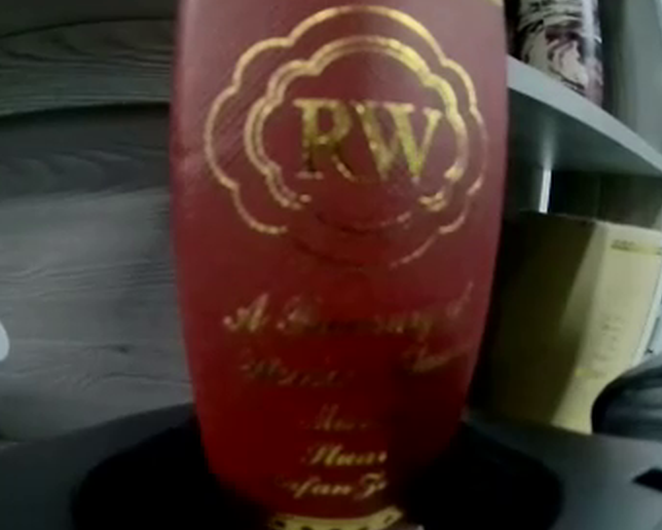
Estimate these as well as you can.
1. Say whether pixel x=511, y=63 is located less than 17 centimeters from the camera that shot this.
yep
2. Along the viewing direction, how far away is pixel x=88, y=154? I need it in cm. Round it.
15
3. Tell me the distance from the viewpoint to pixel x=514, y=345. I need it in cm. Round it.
22
